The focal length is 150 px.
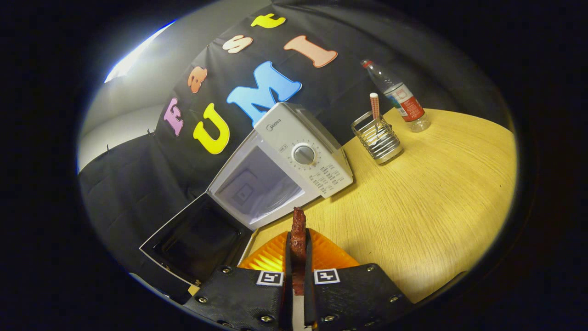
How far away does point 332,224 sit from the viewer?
260mm

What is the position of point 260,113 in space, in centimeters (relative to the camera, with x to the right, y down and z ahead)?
(-19.2, -33.4, 69.1)

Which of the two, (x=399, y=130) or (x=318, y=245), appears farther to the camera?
(x=399, y=130)

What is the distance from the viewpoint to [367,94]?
1.757ft

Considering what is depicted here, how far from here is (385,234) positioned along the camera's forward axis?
16.2 centimetres

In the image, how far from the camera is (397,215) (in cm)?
17.0

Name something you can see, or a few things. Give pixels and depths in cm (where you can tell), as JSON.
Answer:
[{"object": "wire metal holder", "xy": [379, 138]}, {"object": "plastic bottle", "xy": [399, 99], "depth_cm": 22.6}, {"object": "white microwave", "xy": [294, 156], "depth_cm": 28.4}, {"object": "orange ribbed plate", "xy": [326, 254], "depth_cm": 9.3}]

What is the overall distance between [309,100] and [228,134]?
1.640ft

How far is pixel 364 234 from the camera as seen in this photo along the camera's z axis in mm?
188

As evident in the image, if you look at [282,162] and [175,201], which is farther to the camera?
[175,201]

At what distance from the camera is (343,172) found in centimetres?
29.4

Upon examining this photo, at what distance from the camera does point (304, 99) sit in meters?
0.618

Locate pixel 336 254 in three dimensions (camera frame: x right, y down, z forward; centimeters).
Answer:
(2.8, 7.0, 9.3)

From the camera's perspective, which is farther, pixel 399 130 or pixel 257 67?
pixel 257 67

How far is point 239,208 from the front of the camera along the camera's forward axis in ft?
1.389

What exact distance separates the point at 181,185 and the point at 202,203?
0.874 m

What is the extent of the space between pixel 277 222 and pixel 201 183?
0.850m

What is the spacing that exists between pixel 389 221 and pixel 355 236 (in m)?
0.058
